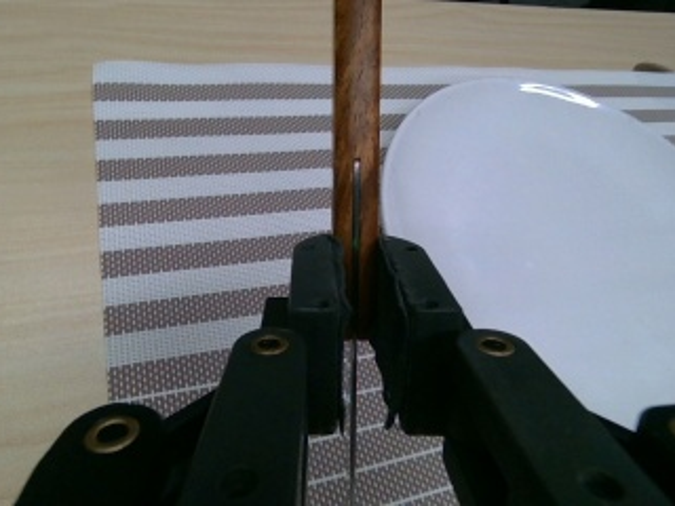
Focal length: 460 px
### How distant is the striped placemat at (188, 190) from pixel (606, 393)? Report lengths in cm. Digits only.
19

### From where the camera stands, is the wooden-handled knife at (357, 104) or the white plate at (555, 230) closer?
wooden-handled knife

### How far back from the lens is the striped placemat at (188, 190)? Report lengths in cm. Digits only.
20

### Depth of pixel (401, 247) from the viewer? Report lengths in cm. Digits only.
10

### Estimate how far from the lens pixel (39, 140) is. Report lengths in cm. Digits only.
19

